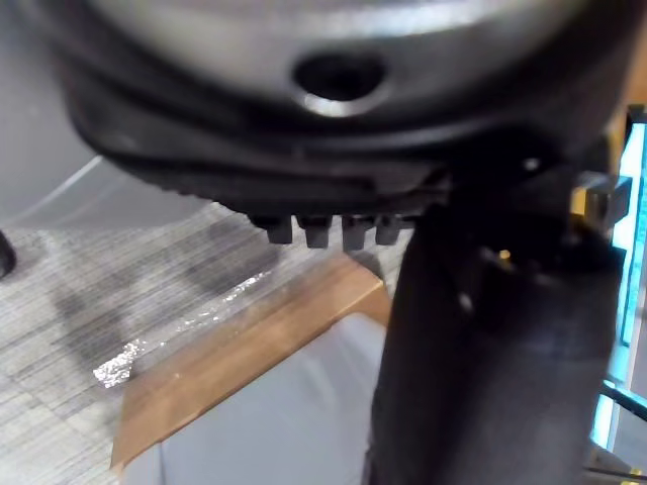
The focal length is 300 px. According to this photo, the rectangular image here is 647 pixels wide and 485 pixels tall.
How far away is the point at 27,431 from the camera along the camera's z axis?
629 millimetres

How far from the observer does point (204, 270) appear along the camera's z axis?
2.179ft

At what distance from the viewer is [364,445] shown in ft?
1.11

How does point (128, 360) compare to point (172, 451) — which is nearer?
point (172, 451)

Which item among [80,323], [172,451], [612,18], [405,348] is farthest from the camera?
[80,323]

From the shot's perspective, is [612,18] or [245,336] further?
[245,336]

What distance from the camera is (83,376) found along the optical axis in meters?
0.64

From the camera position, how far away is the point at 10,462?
2.087ft

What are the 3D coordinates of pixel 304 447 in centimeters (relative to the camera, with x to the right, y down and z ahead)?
(-3.9, 22.8, 37.0)

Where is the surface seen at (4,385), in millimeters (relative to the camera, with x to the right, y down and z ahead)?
(-650, 244, 574)

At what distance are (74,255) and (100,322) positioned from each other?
0.496ft

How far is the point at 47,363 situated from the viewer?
594 mm

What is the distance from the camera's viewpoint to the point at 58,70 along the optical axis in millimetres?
43

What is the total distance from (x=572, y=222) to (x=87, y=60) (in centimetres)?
7.5

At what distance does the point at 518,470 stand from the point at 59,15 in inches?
3.70

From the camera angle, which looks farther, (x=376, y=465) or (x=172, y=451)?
(x=172, y=451)

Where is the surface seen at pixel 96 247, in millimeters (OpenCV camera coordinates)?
(-441, -25, 554)

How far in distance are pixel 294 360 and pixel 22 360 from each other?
1.768 ft

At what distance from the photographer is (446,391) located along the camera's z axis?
2.08 inches

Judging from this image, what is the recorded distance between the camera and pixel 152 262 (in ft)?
2.00

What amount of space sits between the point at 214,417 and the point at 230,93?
1.757ft

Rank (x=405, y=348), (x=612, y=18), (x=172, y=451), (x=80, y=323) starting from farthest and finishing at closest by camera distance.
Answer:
(x=80, y=323) → (x=172, y=451) → (x=405, y=348) → (x=612, y=18)

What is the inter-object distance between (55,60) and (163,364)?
0.72 meters
